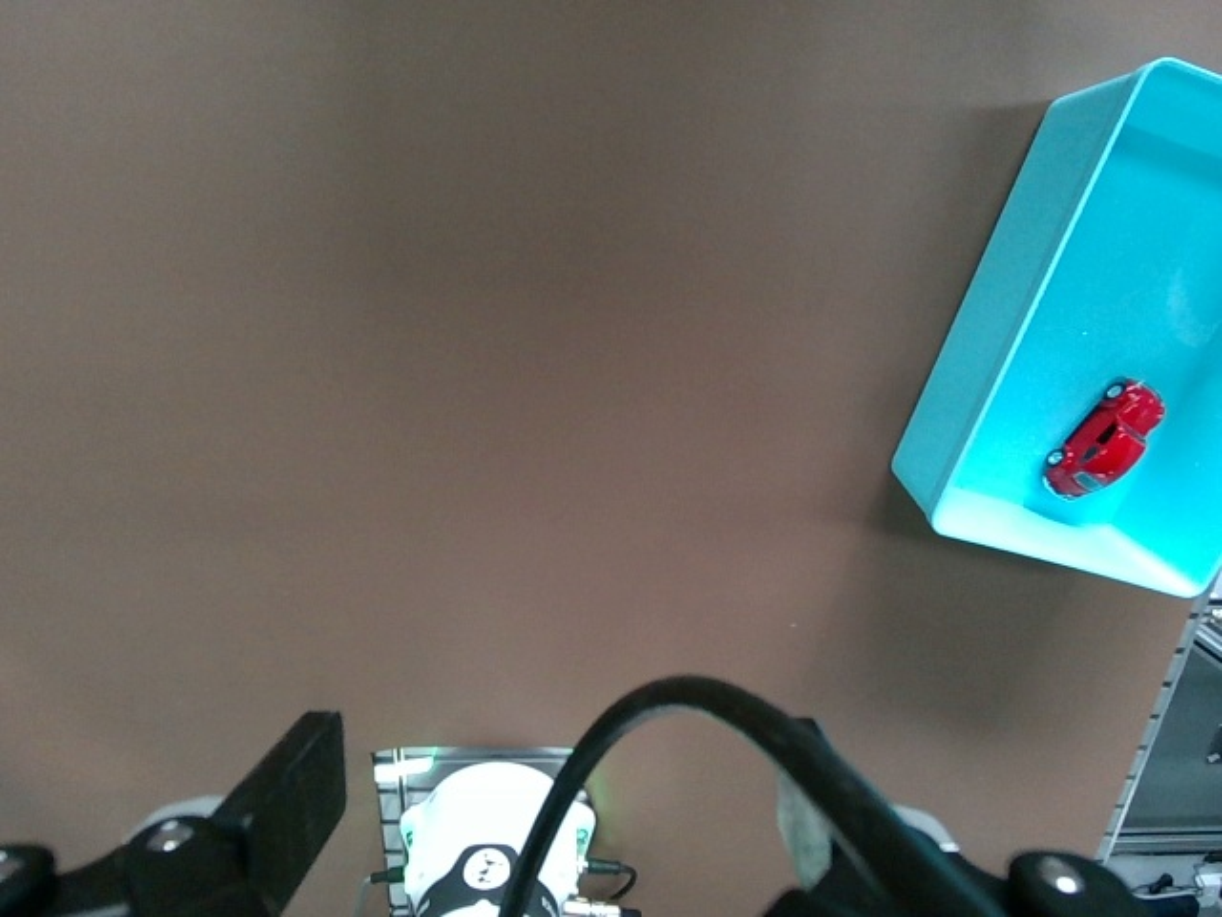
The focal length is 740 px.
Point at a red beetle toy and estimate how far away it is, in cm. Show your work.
Location: (1104, 447)
Edges: (1060, 493), (1152, 391)
Apparent size = √((1152 − 1060)² + (493 − 391)²) = 137 px
Actual size ≈ 10.5 cm
Distance = focal length × actual size / apparent size = 740 × 10.5 / 137 = 56.7 cm
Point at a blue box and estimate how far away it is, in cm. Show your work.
Location: (1096, 285)
Edges: (1056, 100), (1056, 562)
Apparent size = 562 − 100 = 462 px
Actual size ≈ 32.8 cm
Distance = focal length × actual size / apparent size = 740 × 32.8 / 462 = 52.5 cm
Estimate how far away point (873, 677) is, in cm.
67.9
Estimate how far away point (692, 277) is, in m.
0.54
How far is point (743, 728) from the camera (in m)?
0.13
